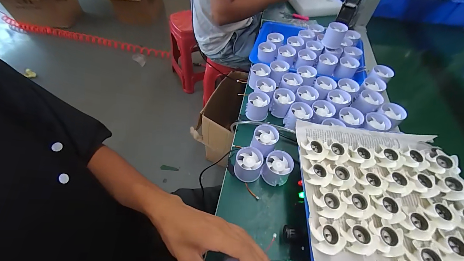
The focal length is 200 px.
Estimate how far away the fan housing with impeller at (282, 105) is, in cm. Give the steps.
Edges: (287, 88), (275, 117)
True span ≈ 7.7 cm
Span in pixels = √((287 - 275)² + (117 - 88)²) = 31 px
Distance from the camera = focal length · true span / span in pixels = 200 · 7.7 / 31 = 49.7 cm
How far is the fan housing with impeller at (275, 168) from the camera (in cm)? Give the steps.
Edges: (285, 152), (269, 185)
True span ≈ 7.4 cm
Span in pixels = √((285 - 269)² + (185 - 152)²) = 37 px
Distance from the camera = focal length · true span / span in pixels = 200 · 7.4 / 37 = 40.0 cm
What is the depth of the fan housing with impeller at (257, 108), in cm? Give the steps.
Edges: (257, 91), (257, 121)
True span ≈ 7.5 cm
Span in pixels = 121 - 91 = 30 px
Distance from the camera = focal length · true span / span in pixels = 200 · 7.5 / 30 = 50.0 cm
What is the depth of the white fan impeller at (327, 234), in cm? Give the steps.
Edges: (325, 218), (325, 254)
True span ≈ 4.7 cm
Span in pixels = 254 - 218 = 36 px
Distance from the camera = focal length · true span / span in pixels = 200 · 4.7 / 36 = 26.1 cm
